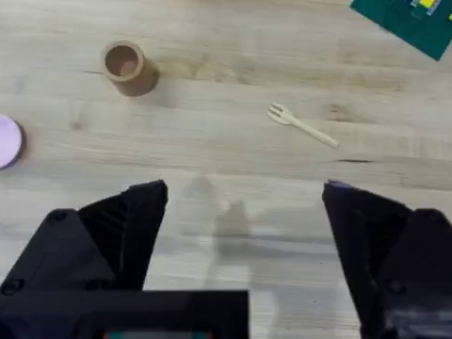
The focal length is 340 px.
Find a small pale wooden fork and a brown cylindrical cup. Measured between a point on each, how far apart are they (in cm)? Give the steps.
Small pale wooden fork: at (280, 113), depth ≈ 50.4 cm
Brown cylindrical cup: at (129, 70), depth ≈ 48.7 cm
Offset in the image plane ≈ 22.3 cm
Depth offset = 50.4 - 48.7 = 1.7 cm
Total distance = √(offset in the image plane² + depth offset²) = √(22.3² + 1.7²) = 22.4 cm
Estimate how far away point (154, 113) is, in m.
0.501
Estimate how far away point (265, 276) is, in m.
0.469
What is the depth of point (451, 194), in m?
0.496
